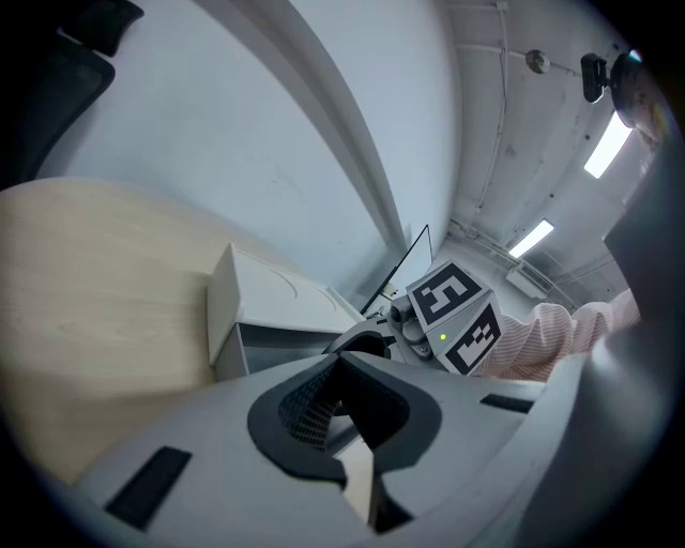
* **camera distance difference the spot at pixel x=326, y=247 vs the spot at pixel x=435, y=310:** 1066 millimeters
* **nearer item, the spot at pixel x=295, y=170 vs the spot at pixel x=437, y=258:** the spot at pixel x=295, y=170
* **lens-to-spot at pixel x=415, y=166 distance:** 1074 millimeters
